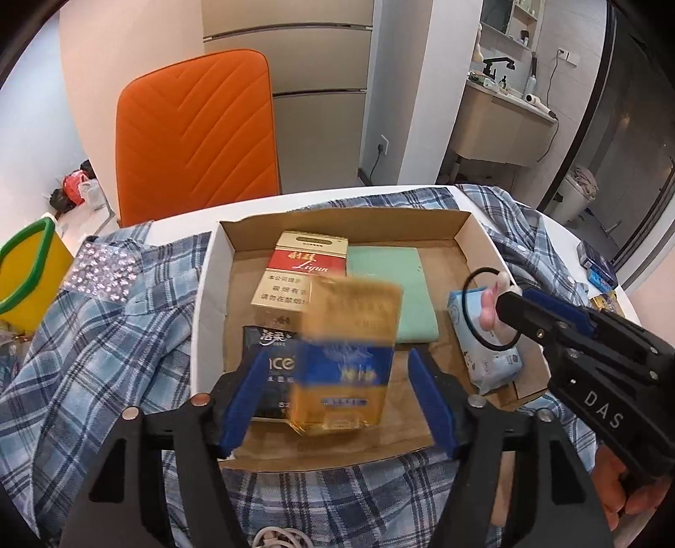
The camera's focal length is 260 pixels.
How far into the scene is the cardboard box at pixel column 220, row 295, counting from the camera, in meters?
About 0.183 m from the camera.
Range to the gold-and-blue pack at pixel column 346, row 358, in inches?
I'd estimate 5.0 in.
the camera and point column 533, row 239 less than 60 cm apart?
yes
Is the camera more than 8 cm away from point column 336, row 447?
yes
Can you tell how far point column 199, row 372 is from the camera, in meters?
Maybe 0.132 m.
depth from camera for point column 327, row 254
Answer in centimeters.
Around 19.5 cm.
